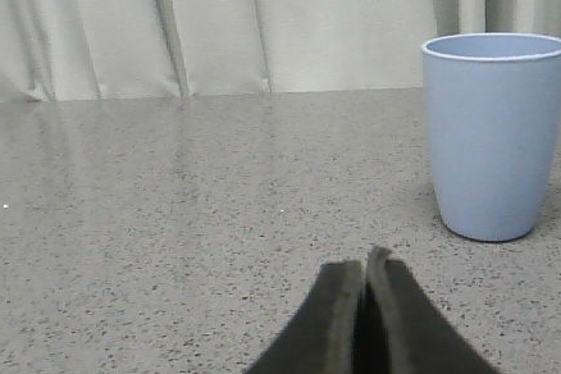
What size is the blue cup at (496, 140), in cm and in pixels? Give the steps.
Real size ≈ 12.1 cm
Edges: (496, 33), (496, 240)
Size in the image = 240 − 33 = 207 px
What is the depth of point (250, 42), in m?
0.671
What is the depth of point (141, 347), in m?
0.270
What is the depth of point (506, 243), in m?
0.348
